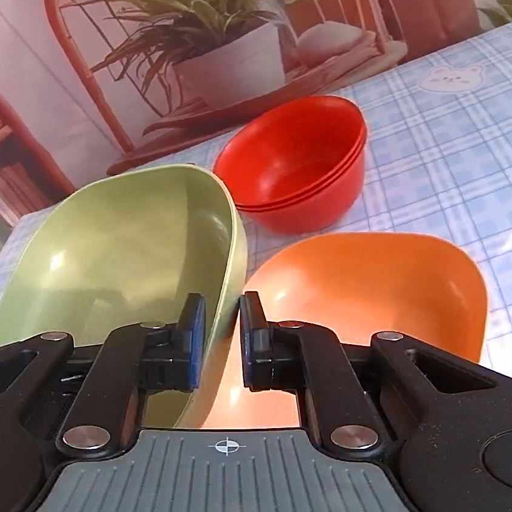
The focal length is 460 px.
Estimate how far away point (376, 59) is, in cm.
56.1
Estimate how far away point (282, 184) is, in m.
0.368
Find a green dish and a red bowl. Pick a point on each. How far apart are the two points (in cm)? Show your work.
Green dish: pixel (119, 256), depth ≈ 20.5 cm
Red bowl: pixel (325, 207), depth ≈ 29.4 cm
Offset in the image plane ≈ 11.7 cm
Depth offset = 29.4 - 20.5 = 8.9 cm
Distance = √(offset in the image plane² + depth offset²) = √(11.7² + 8.9²) = 14.7 cm
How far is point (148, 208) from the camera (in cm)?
20.1
